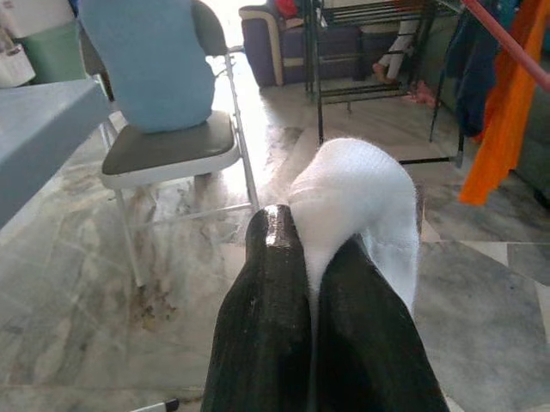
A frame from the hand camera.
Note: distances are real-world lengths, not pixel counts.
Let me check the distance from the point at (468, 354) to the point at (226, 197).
Taking depth into account, the point at (468, 354) and the point at (226, 197) are 929 mm apart.

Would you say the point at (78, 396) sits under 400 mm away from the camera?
Nope.

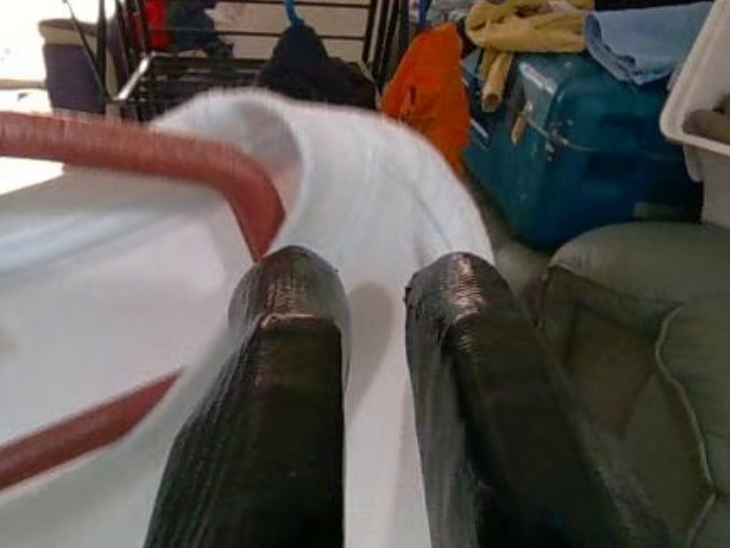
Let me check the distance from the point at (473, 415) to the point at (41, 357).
Taking depth into account, the point at (473, 415) and the point at (41, 357) are 96 mm apart.

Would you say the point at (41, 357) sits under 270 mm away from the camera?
Yep.

